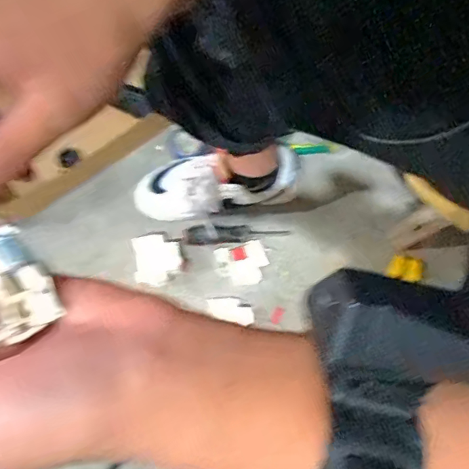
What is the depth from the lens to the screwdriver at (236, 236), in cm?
78.5
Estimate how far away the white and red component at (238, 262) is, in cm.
78.0
